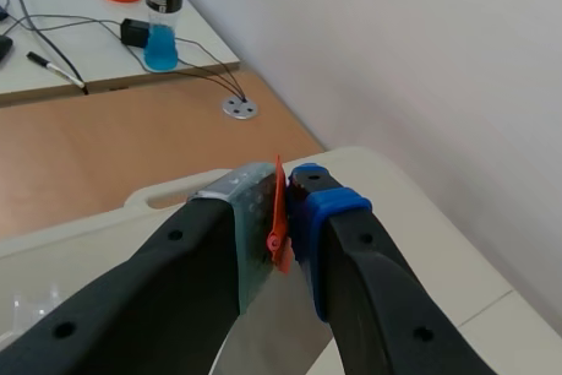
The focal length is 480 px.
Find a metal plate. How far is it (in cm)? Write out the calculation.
Pixel: (235, 108)
Opposite edges: (222, 104), (258, 111)
Apparent span = √((258 − 222)² + (111 − 104)²) = 37 px
Actual span ≈ 7.5 cm
Distance = focal length × actual span ÷ apparent span = 480 × 7.5 ÷ 37 = 97.3 cm
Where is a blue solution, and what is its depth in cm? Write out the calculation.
Pixel: (159, 50)
Opposite edges: (161, 25), (161, 70)
Apparent span = 70 − 25 = 45 px
Actual span ≈ 9.1 cm
Distance = focal length × actual span ÷ apparent span = 480 × 9.1 ÷ 45 = 97.1 cm
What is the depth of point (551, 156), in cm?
62.4
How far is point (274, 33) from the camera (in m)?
1.01
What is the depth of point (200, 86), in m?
1.01
